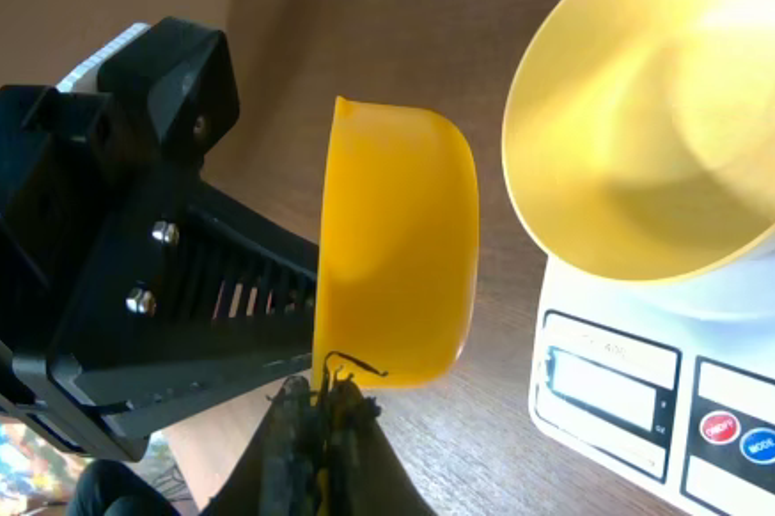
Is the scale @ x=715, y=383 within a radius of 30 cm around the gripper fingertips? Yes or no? yes
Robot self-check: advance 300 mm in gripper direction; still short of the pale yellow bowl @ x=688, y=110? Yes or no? no
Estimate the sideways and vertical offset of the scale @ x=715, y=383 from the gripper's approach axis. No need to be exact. 15 cm to the right, then 8 cm down
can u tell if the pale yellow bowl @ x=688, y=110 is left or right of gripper right
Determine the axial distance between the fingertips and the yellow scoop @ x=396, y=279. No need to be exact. 3 cm
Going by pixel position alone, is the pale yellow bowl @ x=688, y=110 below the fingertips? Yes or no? no
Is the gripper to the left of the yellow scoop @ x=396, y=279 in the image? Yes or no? yes
